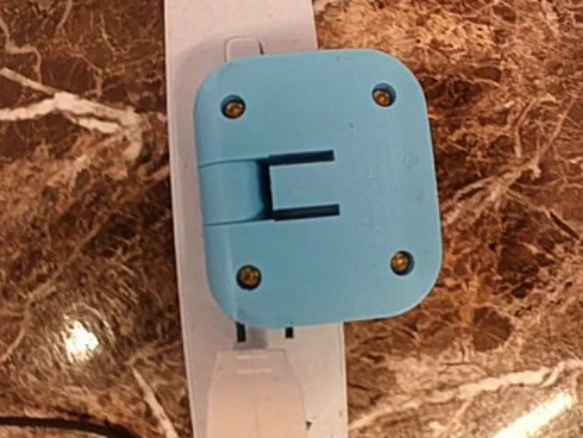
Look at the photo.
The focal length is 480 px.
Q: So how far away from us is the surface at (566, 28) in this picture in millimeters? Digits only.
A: 168
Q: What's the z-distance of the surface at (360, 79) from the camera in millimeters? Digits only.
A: 105
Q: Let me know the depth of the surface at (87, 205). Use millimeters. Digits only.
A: 153
